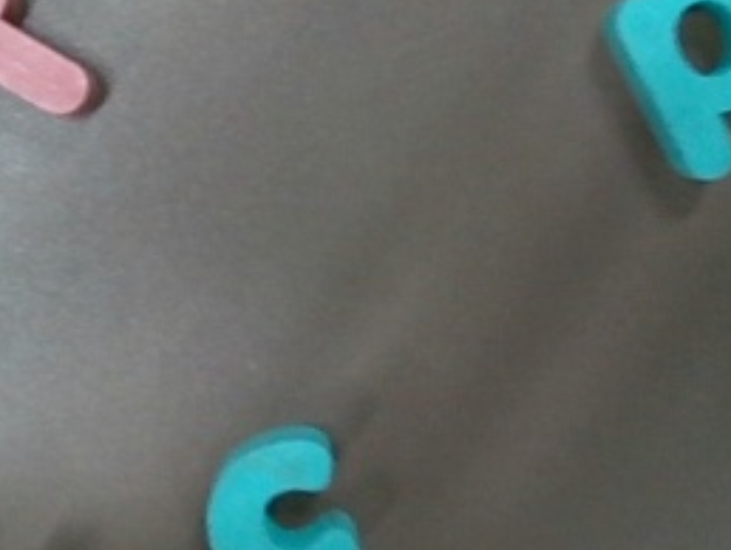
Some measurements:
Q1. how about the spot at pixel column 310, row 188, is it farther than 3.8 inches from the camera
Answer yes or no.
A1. Yes

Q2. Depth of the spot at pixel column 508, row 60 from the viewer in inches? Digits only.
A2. 6.7

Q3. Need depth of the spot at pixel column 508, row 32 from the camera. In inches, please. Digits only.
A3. 6.7

